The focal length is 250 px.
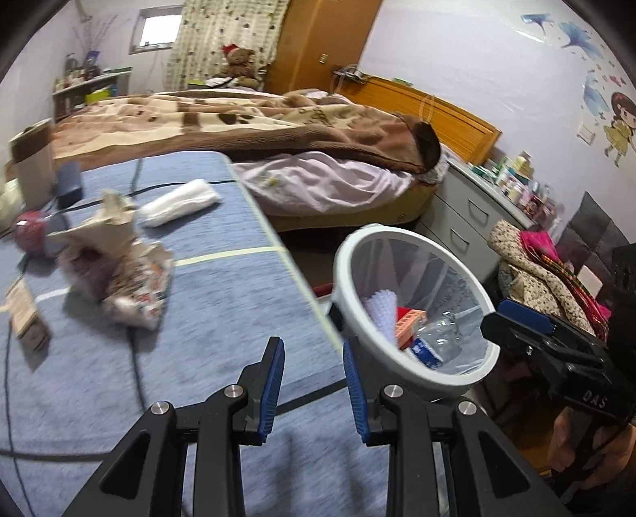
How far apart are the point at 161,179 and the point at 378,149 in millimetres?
739

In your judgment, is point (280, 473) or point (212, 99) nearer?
point (280, 473)

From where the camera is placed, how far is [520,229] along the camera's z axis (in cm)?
62.0

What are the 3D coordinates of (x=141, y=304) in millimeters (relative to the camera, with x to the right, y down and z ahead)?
(-129, 31, 147)

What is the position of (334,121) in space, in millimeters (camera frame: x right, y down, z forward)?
(71, -583, 940)

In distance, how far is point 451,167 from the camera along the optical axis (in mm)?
813

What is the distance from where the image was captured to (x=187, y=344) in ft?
0.53

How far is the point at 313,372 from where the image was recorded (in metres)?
0.17

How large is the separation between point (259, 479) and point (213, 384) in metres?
0.07

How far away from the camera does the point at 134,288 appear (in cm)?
15.1

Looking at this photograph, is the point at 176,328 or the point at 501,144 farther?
the point at 501,144

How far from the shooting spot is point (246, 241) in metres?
0.26

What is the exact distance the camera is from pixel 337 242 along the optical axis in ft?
3.62

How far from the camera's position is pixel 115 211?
15.9 centimetres

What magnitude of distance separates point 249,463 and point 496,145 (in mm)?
1481

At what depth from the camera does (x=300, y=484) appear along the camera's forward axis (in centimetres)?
10.9

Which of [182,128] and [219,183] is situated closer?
[219,183]

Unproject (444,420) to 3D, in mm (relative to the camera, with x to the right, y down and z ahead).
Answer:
(42, 52, 60)

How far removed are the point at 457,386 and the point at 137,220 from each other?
38.8cm

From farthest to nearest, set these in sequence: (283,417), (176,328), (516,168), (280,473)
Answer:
1. (516,168)
2. (176,328)
3. (283,417)
4. (280,473)

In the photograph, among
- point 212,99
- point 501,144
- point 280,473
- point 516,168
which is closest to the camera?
point 280,473

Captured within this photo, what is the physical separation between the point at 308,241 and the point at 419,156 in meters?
0.57

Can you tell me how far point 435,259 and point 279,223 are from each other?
17.47 inches
